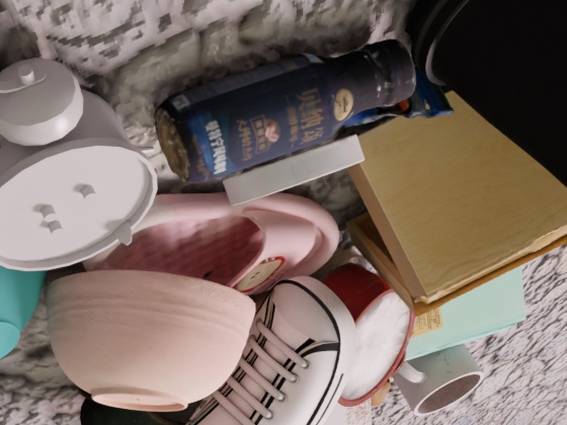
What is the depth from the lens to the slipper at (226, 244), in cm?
67.7
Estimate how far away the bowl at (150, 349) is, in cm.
65.5
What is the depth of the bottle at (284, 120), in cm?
56.7
